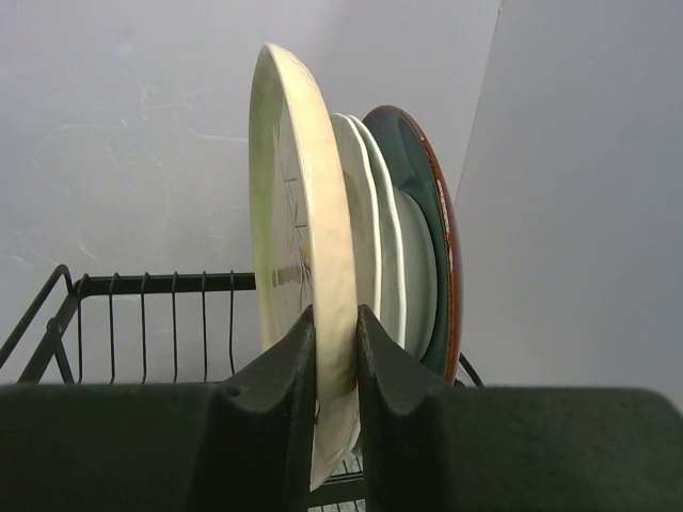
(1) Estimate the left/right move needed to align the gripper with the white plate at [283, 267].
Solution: left by 3.2 centimetres
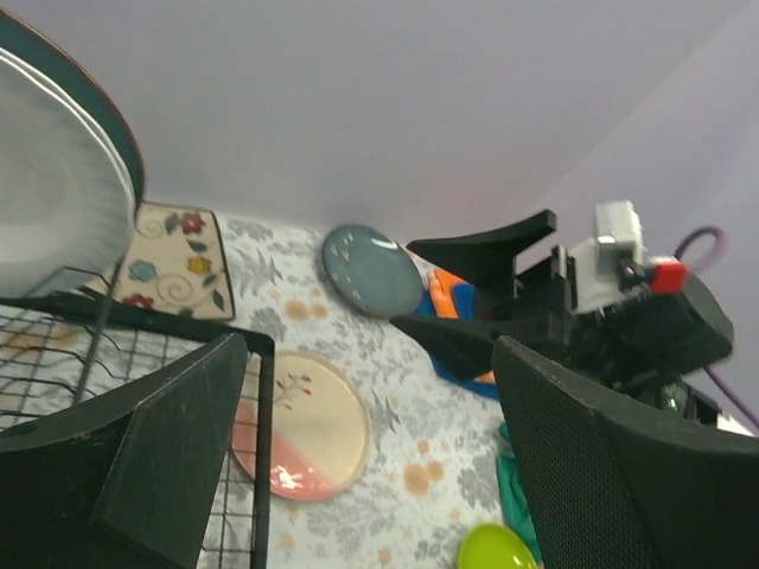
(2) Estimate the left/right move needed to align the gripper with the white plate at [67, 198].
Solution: left by 20.5 centimetres
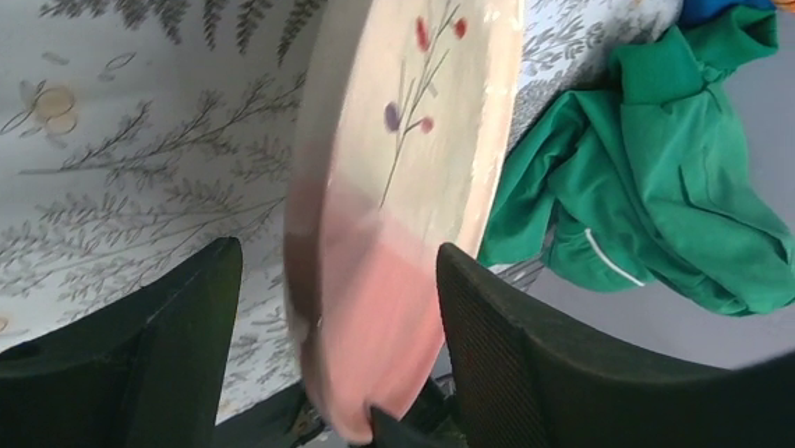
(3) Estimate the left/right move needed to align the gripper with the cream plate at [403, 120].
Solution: right by 2.1 centimetres
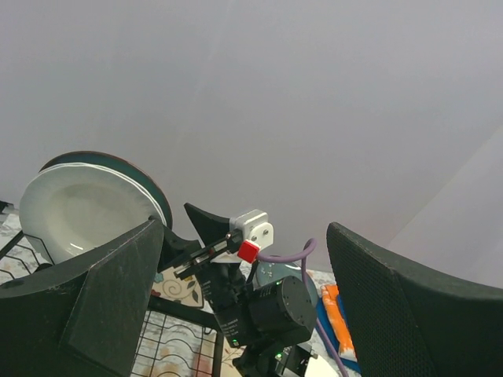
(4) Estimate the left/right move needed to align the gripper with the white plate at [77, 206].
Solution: left by 25.1 centimetres
